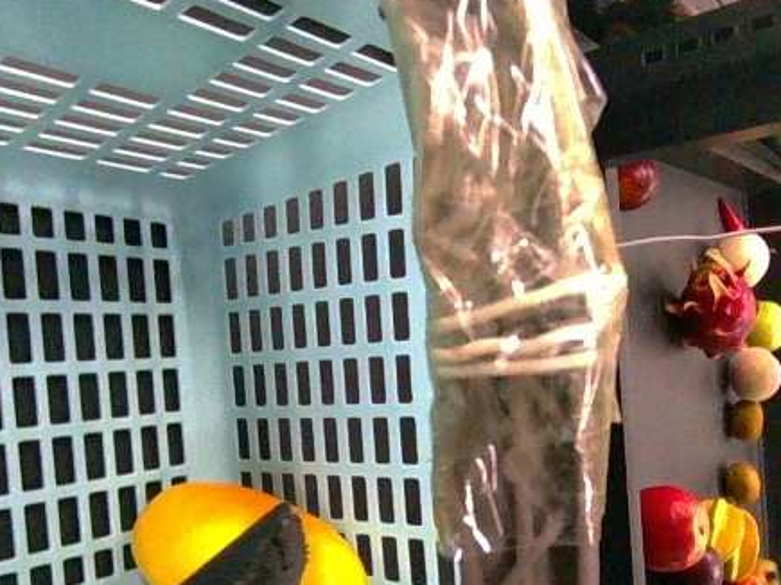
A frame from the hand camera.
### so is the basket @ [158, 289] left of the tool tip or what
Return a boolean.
True

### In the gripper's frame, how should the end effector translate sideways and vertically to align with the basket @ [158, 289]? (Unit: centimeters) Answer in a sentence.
To center the basket @ [158, 289] on the tool axis, the gripper moves 16.8 centimetres left and 7.3 centimetres down.

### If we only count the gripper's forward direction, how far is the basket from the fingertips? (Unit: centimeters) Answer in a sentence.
Ignoring sideways offset, the basket is ahead of the fingertips along the gripper's pointing direction by 25.2 centimetres.

